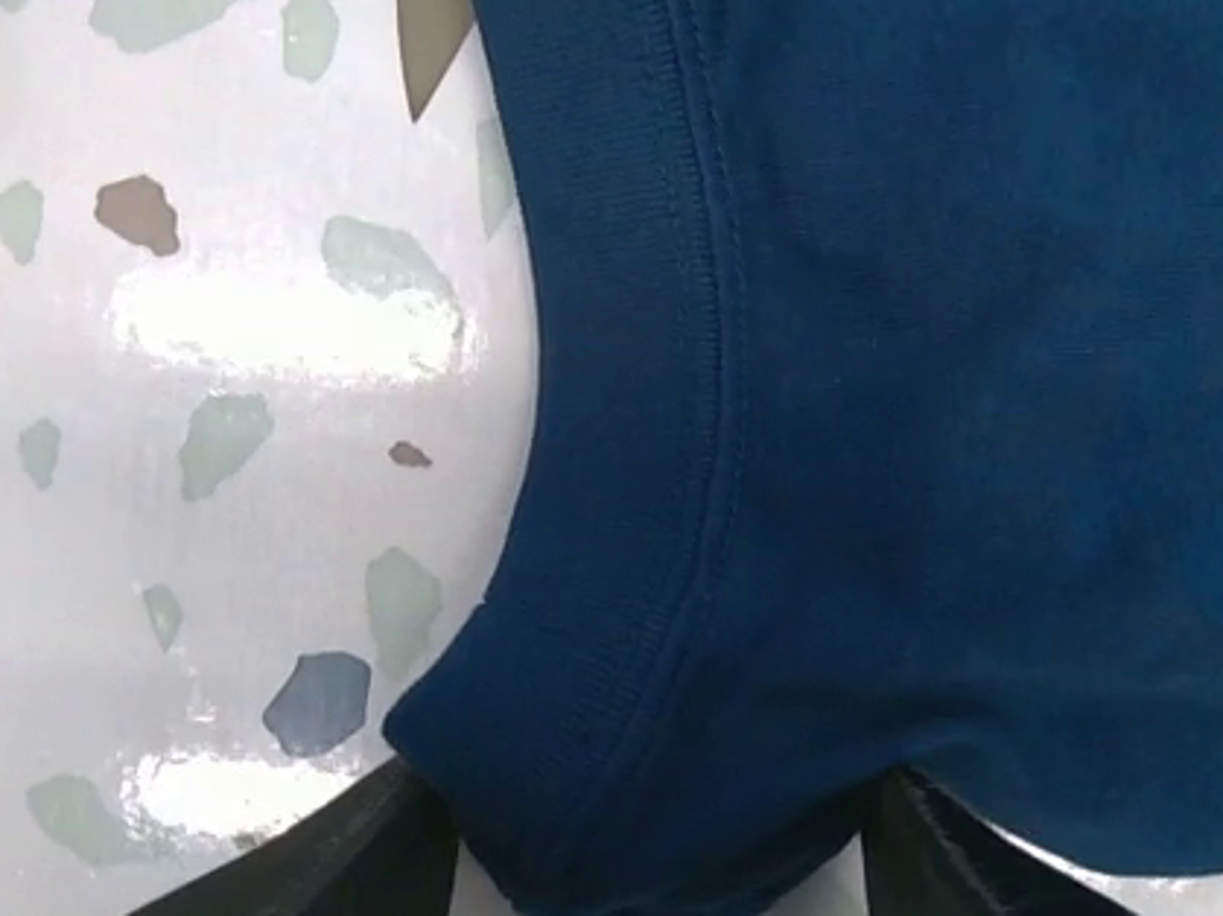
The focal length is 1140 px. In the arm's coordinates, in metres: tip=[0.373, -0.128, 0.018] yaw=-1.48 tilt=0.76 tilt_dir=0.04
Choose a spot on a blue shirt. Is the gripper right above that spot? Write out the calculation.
Blue shirt: at (1087, 293)
Spot straight below the gripper: (656, 774)
Offset right in the image ≈ 0.055 m
Offset up in the image ≈ 0.062 m
Image right, in the arm's axes = (cos(yaw), sin(yaw)) = (cos(-1.48), sin(-1.48)) = (0.091, -0.996)
Image up, in the arm's axes = (-sin(yaw), cos(yaw)) = (0.996, 0.091)
Move = offset right × image right + offset up × image up = 0.055 × (0.091, -0.996) + 0.062 × (0.996, 0.091) = (0.067, -0.049) m
Target = tip + move = (0.373, -0.128) + (0.067, -0.049) = (0.440, -0.177) m
Length of the move = √(0.067² + (-0.049)²) = 0.083 m
Lined up (within 0.02 m)? 0.083 ≥ 0.02, so no
